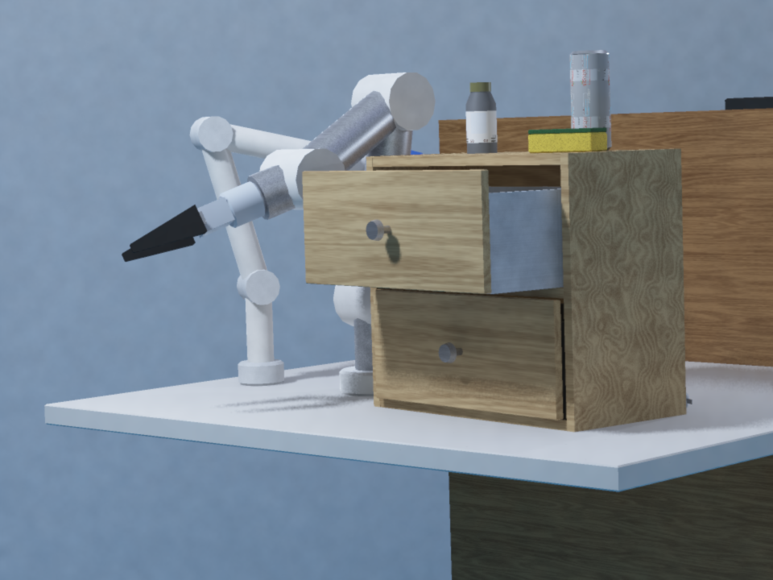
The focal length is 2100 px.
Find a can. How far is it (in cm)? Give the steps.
Pixel: (590, 90)
Edge pixels: (571, 100), (610, 100)
Size in the image = 610 - 571 = 39 px
True size ~ 5.1 cm
Distance from the camera = focal length * true size / size in the image = 2100 * 5.1 / 39 = 274.6 cm
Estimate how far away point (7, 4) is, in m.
5.185
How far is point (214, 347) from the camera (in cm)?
534.0
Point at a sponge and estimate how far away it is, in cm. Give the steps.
Pixel: (568, 140)
Edge pixels: (528, 141), (606, 139)
Size in the image = sqrt((606 - 528)**2 + (141 - 139)**2) = 78 px
True size ~ 10.2 cm
Distance from the camera = focal length * true size / size in the image = 2100 * 10.2 / 78 = 274.6 cm
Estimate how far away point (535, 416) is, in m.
2.686
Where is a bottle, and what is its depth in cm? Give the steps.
Pixel: (481, 119)
Edge pixels: (466, 118), (496, 117)
Size in the image = sqrt((496 - 466)**2 + (118 - 117)**2) = 30 px
True size ~ 4.2 cm
Distance from the camera = focal length * true size / size in the image = 2100 * 4.2 / 30 = 294.0 cm
